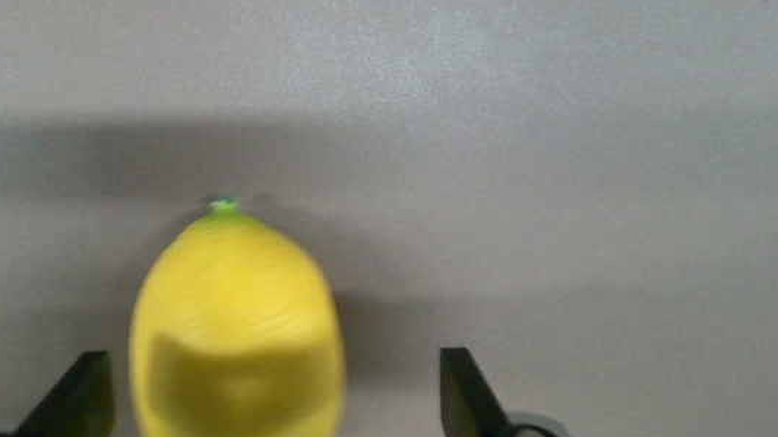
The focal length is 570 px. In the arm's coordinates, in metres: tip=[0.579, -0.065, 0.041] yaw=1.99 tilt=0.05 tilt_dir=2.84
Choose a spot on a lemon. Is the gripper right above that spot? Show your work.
Lemon: pixel (236, 348)
Going straight down, the gripper lands at: (277, 358)
Error right in the image ≈ -0.011 m
Error up in the image ≈ 0.007 m
Image right, in the arm's axes = (cos(yaw), sin(yaw)) = (cos(1.99), sin(1.99)) = (-0.407, 0.913)
Image up, in the arm's axes = (-sin(yaw), cos(yaw)) = (-0.913, -0.407)
Move = error right × image right + error up × image up = -0.011 × (-0.407, 0.913) + 0.007 × (-0.913, -0.407) = (-0.002, -0.013) m
Target = tip + move = (0.579, -0.065) + (-0.002, -0.013) = (0.577, -0.078) m
Length of the move = √((-0.002)² + (-0.013)²) = 0.013 m
Lined up (within 0.02 m)? 0.013 < 0.02, so yes
